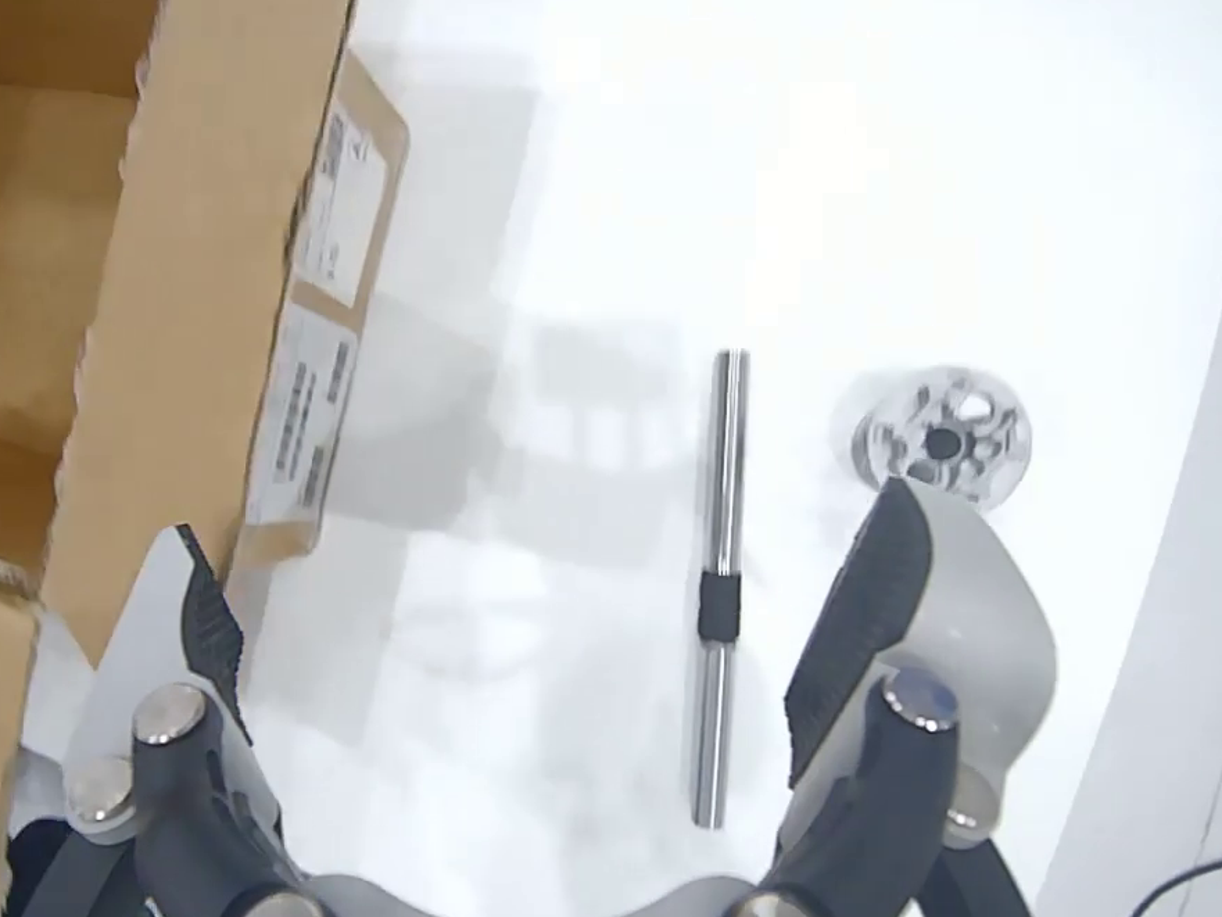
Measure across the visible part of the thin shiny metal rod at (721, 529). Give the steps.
True size ~ 22.1 cm
Opposite edges: (710, 828), (728, 350)
Apparent size = sqrt((728 - 710)**2 + (828 - 350)**2) = 478 px
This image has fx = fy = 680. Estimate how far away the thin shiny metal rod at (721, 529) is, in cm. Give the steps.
Distance from the camera = focal length * true size / apparent size = 680 * 22.1 / 478 = 31.4 cm
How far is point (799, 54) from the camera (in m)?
0.318
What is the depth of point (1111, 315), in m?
0.290
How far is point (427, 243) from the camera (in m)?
0.355
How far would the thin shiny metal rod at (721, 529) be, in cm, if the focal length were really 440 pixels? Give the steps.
Distance from the camera = focal length * true size / apparent size = 440 * 22.1 / 478 = 20.3 cm
